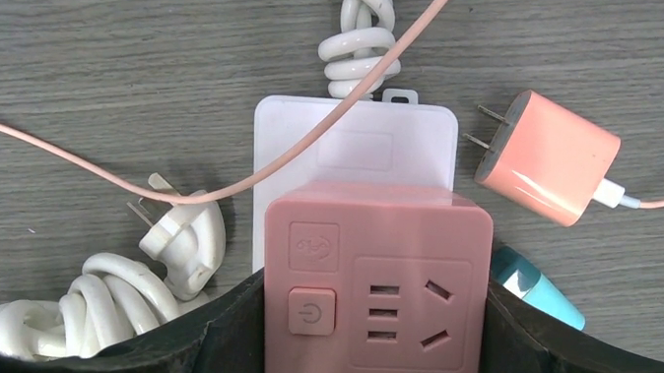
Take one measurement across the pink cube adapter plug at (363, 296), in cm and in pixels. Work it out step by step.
True size ≈ 5.7 cm
Endpoints: (265, 292), (485, 302)
Size in pixels = sqrt((485 - 265)^2 + (302 - 292)^2) = 220 px
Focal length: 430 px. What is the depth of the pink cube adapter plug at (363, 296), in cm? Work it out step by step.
Distance = focal length * true size / size in pixels = 430 * 5.7 / 220 = 11.1 cm
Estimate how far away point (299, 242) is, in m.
0.109
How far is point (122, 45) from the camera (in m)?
0.183
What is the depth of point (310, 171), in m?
0.164
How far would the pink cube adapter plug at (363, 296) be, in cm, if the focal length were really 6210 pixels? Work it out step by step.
Distance = focal length * true size / size in pixels = 6210 * 5.7 / 220 = 160.9 cm
